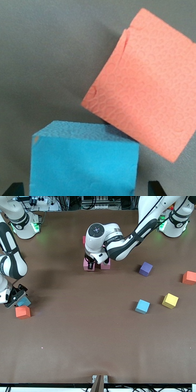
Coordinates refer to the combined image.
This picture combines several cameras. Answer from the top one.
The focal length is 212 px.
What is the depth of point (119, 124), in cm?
11.1
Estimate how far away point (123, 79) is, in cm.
10.9
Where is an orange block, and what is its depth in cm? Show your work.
Position in the image: (159, 82)
Opposite edges: (125, 132), (187, 38)
Size in the image = sqrt((187 - 125)**2 + (132 - 38)**2) = 113 px
Real size ~ 5.8 cm
Distance from the camera = focal length * real size / size in the image = 212 * 5.8 / 113 = 10.9 cm
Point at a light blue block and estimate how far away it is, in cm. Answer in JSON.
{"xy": [83, 184], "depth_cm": 11.5}
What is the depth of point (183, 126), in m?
0.11
